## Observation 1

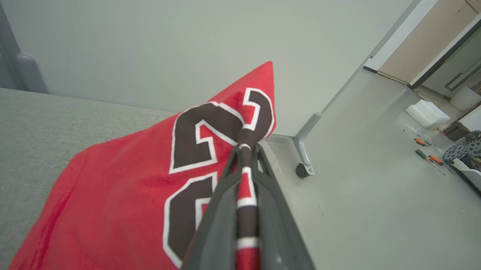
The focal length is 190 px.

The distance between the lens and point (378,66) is 310 cm.
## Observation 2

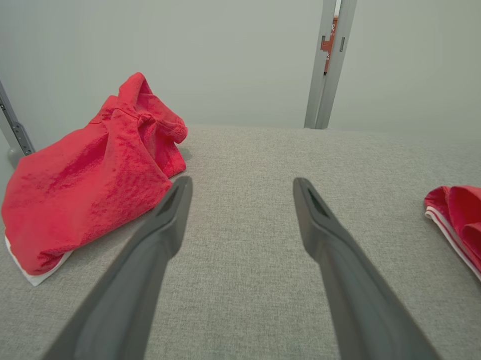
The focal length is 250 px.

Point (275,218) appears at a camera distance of 26 cm.
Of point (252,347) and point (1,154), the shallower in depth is point (252,347).
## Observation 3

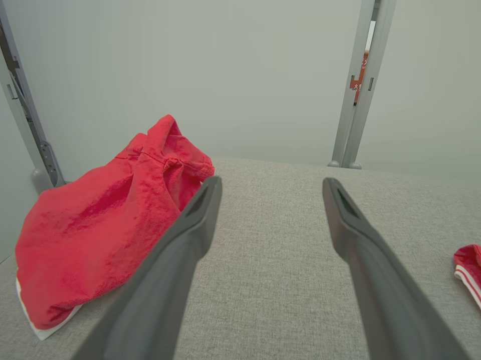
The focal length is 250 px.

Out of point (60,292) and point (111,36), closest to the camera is point (60,292).
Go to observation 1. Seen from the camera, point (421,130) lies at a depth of 207 cm.
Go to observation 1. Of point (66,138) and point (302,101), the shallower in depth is point (66,138).
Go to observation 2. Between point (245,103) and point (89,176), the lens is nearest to point (89,176).
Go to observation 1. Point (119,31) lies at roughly 44 cm from the camera.
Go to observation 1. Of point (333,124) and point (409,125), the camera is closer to point (333,124).
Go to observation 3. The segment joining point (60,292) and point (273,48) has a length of 66 cm.
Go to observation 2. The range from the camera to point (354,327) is 6 cm.
